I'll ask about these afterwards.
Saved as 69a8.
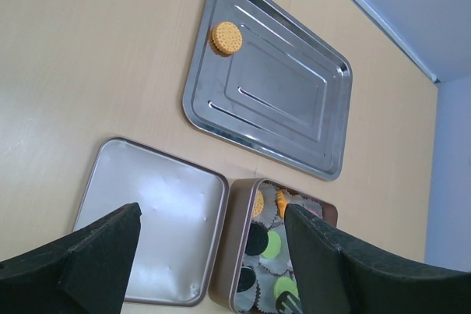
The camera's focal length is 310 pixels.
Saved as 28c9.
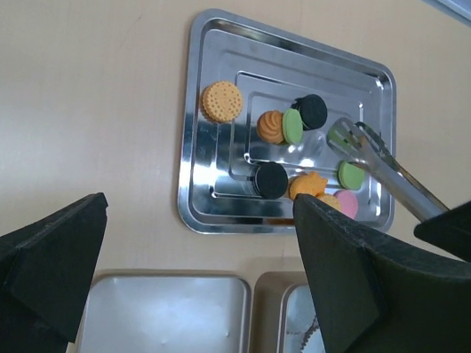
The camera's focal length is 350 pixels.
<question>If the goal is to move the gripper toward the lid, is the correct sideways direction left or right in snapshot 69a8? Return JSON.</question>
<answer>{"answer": "left"}</answer>
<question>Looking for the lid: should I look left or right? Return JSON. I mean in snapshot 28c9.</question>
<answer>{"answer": "left"}</answer>
